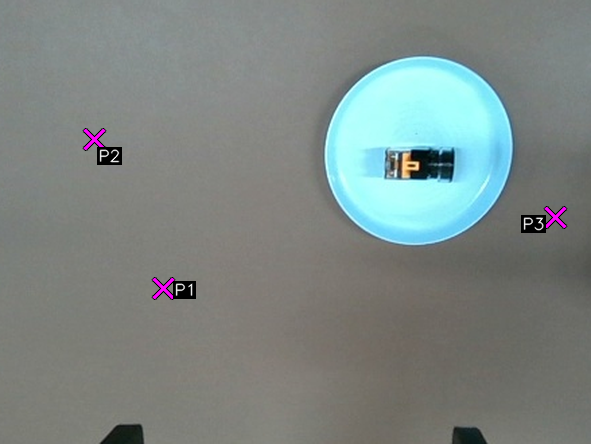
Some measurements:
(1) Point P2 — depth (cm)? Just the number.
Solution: 56.9
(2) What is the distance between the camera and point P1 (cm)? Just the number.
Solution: 60.2
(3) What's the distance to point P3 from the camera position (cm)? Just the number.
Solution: 53.7
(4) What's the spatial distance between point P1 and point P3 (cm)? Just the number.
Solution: 43.8
